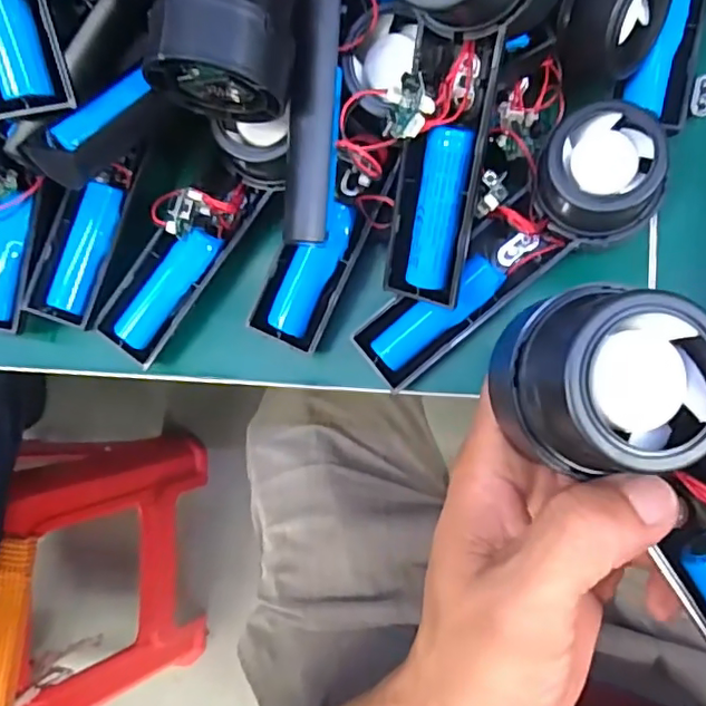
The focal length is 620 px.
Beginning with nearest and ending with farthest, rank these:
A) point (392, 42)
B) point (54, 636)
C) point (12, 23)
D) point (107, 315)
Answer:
point (12, 23) → point (392, 42) → point (107, 315) → point (54, 636)

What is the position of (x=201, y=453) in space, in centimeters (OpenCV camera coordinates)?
(-25.1, 16.7, 104.0)

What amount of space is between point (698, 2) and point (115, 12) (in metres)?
0.263

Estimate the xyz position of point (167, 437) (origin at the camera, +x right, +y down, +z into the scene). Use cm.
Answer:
(-30.5, 14.0, 103.7)

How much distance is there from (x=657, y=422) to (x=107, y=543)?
116.5 centimetres

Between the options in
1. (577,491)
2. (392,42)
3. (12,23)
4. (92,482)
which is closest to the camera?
(577,491)

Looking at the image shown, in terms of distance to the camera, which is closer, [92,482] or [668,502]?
[668,502]

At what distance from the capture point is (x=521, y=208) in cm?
29.0

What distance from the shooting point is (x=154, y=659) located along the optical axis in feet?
2.832

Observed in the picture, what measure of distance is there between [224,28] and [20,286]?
17.9 cm

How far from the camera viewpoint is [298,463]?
1.643ft

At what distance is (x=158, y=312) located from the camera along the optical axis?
318 mm

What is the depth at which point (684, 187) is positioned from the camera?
299 millimetres

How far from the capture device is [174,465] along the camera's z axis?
0.970 meters

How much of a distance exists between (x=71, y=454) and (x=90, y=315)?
63.2 cm

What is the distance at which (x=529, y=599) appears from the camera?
16.5cm

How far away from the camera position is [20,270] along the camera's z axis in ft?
1.068

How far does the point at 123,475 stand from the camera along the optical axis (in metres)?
0.878

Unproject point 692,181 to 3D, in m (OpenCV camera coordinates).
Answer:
(0.165, -0.084, 0.300)

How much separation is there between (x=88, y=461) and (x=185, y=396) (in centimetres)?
23.7

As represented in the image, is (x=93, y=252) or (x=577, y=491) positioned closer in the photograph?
(x=577, y=491)

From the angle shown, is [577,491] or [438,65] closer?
[577,491]

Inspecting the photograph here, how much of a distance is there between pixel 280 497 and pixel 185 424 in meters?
0.608
